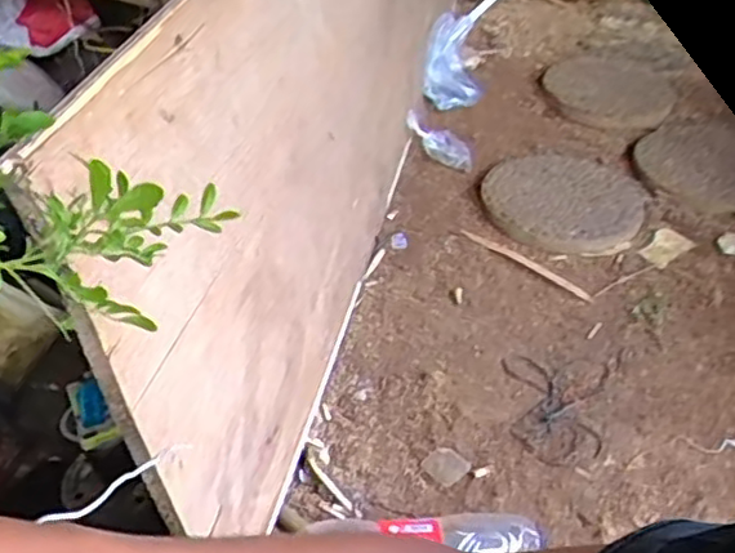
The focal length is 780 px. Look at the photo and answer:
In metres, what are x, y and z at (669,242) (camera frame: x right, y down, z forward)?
(0.515, -0.057, 1.323)

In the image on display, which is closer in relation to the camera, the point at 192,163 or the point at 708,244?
the point at 192,163

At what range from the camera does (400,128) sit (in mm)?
1493

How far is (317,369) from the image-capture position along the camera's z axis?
107.9 centimetres

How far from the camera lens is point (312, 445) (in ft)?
3.498

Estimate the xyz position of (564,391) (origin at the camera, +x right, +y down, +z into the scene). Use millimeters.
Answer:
(281, 164, 1111)

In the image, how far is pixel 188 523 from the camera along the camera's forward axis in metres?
0.718

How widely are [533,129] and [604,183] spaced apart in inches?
8.86

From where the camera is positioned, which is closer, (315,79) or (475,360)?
(315,79)

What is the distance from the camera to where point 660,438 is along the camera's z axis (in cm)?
104.7

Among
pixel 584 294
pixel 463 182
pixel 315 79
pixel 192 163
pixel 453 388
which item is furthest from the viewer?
pixel 463 182

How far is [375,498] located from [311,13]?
0.633m

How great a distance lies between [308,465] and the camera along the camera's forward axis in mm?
1046

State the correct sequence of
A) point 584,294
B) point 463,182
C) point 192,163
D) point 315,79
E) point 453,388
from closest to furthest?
1. point 192,163
2. point 315,79
3. point 453,388
4. point 584,294
5. point 463,182

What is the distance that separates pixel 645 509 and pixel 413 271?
0.523m

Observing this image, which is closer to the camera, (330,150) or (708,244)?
(330,150)

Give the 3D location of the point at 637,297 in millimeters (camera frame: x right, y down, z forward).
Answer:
(430, 33, 1238)

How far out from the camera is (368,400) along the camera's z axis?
1.129 meters

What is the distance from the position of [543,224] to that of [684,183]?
305mm

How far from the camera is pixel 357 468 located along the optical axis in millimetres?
1055

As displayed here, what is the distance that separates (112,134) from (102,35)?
86.3 centimetres

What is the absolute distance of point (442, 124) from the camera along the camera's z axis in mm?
1615

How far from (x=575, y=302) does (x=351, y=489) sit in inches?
18.66
